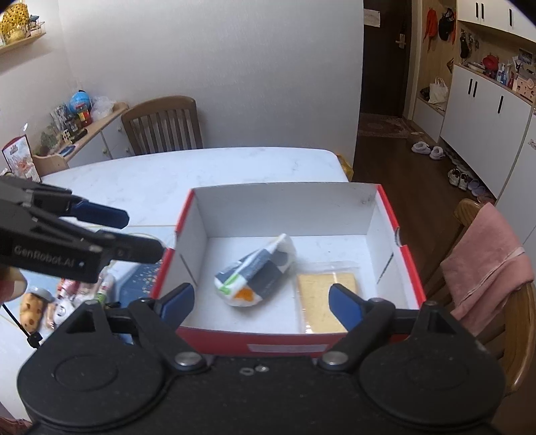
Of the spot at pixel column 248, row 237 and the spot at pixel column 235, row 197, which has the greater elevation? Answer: the spot at pixel column 235, row 197
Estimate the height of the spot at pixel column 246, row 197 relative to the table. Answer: around 8.7 centimeters
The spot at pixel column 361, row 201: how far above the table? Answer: around 7.7 centimeters
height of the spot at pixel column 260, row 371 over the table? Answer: around 25.6 centimeters
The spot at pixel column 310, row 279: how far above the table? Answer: around 2.6 centimeters
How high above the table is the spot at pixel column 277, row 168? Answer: around 0.0 centimeters
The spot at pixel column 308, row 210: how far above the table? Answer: around 6.0 centimeters
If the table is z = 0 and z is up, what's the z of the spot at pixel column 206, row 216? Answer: around 5.3 centimeters
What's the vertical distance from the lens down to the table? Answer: around 31.8 centimeters
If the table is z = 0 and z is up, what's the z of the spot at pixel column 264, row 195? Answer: around 9.0 centimeters
